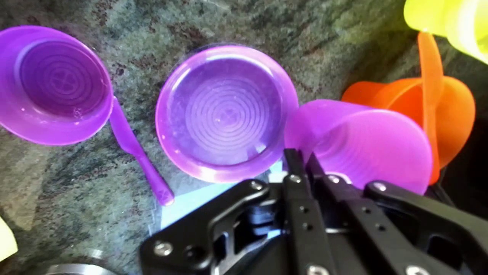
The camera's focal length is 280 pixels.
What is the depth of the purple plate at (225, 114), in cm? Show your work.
Real size ≈ 18.5 cm
Edge pixels: (201, 180), (247, 47)
Size in pixels = √((247 − 201)² + (180 − 47)²) = 141 px
Depth = focal length × real size / size in pixels = 280 × 18.5 / 141 = 36.7 cm
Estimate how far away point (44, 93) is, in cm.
31.8
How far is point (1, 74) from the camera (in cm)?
28.5
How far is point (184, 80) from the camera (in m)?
0.343
